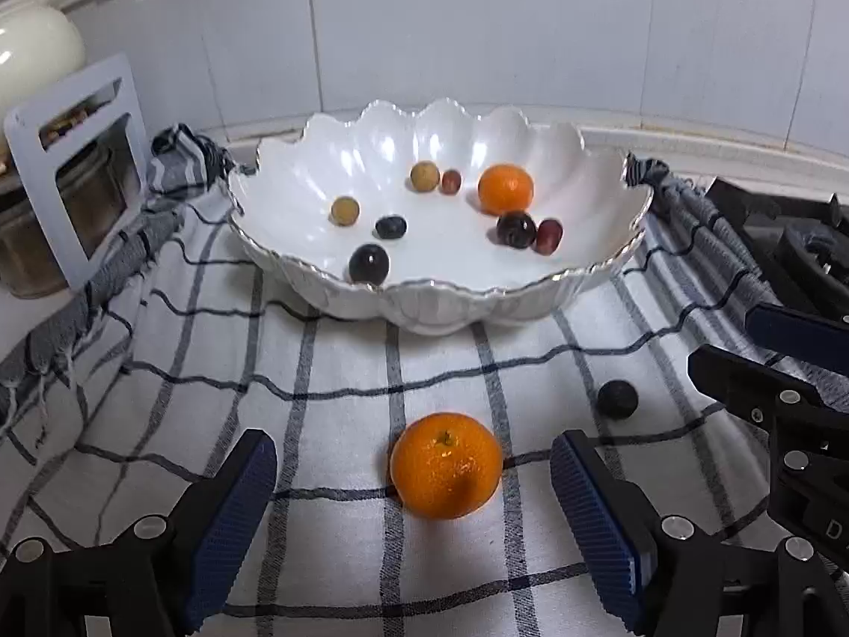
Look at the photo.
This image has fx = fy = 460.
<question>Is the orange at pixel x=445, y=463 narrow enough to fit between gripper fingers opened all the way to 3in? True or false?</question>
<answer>true</answer>
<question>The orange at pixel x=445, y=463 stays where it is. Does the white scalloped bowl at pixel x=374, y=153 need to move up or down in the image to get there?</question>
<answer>down</answer>
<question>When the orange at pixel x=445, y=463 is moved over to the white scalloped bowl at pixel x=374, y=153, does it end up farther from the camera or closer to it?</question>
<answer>farther</answer>
